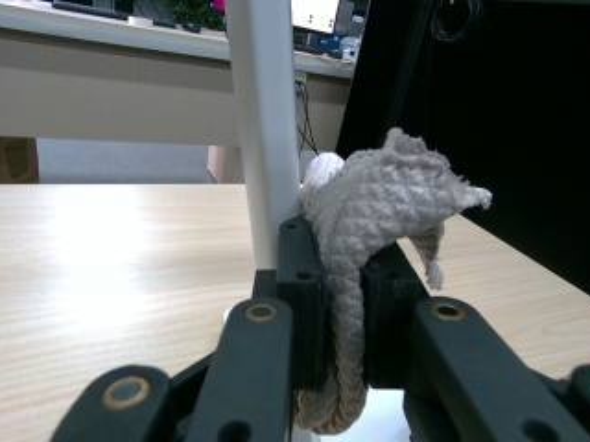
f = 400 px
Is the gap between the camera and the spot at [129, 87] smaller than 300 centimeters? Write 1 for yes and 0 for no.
1
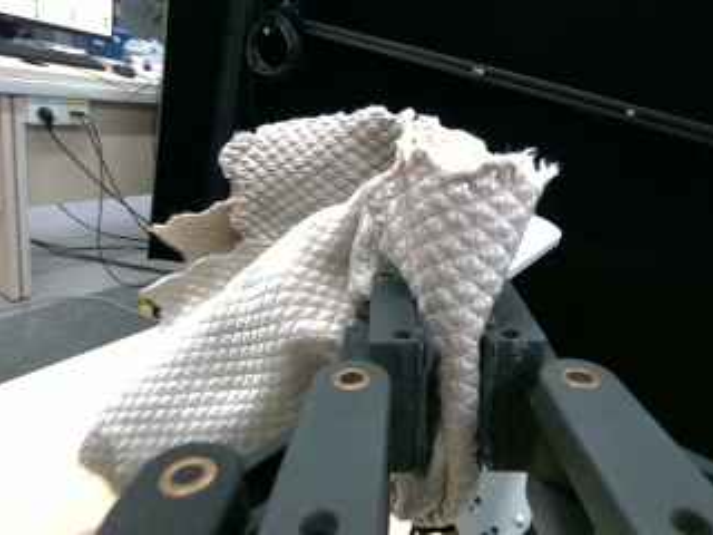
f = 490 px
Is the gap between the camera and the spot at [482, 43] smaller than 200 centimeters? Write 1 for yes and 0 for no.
1
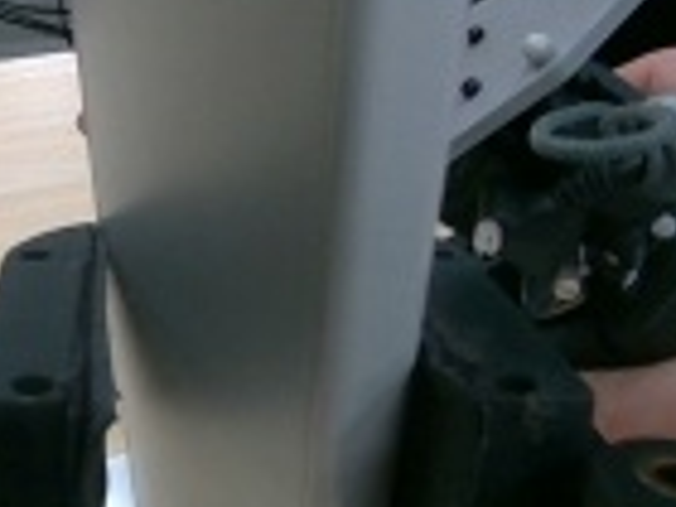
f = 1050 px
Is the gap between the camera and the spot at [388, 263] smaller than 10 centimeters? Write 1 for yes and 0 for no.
1
